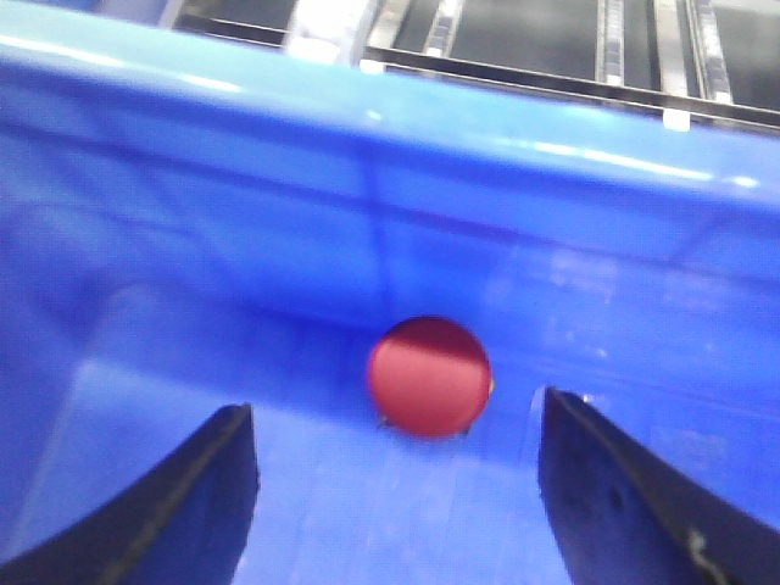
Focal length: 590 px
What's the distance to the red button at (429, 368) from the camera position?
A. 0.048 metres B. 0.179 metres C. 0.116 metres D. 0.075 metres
B. 0.179 metres
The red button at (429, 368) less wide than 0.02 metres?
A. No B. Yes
A. No
